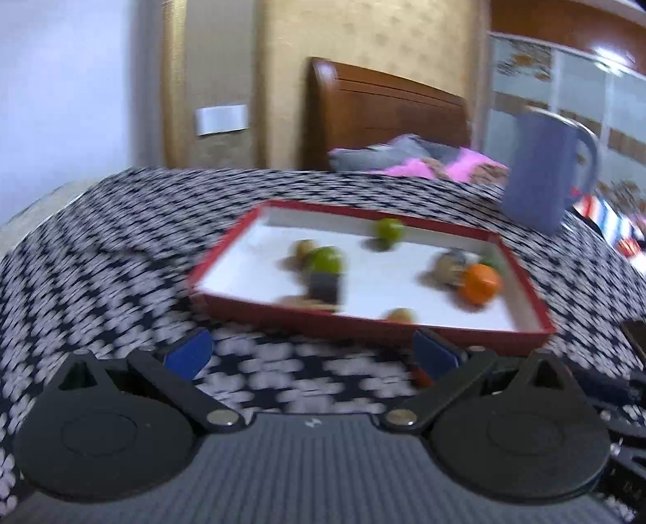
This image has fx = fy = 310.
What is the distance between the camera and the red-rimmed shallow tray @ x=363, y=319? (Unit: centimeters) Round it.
It's about 21cm away.

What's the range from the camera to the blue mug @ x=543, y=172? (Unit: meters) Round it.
Roughly 0.44m from the viewpoint.

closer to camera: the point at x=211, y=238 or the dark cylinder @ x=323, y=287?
It's the dark cylinder @ x=323, y=287.

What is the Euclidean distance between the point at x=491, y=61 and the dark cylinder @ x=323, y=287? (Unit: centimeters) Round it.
It comes to 391cm.

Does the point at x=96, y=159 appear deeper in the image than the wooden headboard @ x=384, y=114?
No

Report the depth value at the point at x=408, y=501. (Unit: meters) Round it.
Its depth is about 0.04m.

